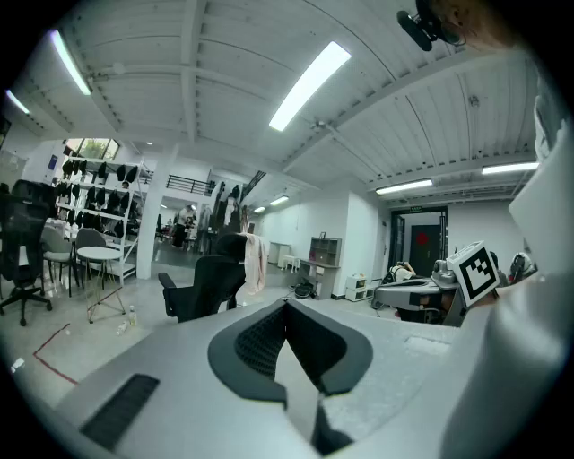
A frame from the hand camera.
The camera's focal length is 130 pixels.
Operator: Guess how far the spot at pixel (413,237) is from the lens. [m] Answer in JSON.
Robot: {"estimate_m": 4.002}
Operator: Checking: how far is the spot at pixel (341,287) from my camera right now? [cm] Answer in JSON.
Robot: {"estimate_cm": 270.9}
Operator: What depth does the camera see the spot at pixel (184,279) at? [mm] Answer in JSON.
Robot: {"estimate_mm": 2199}
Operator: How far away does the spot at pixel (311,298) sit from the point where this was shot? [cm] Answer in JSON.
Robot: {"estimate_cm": 270.5}
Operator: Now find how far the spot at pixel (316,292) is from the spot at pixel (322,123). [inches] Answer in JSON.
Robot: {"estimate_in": 116.8}
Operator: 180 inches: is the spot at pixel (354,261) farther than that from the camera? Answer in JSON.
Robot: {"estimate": false}
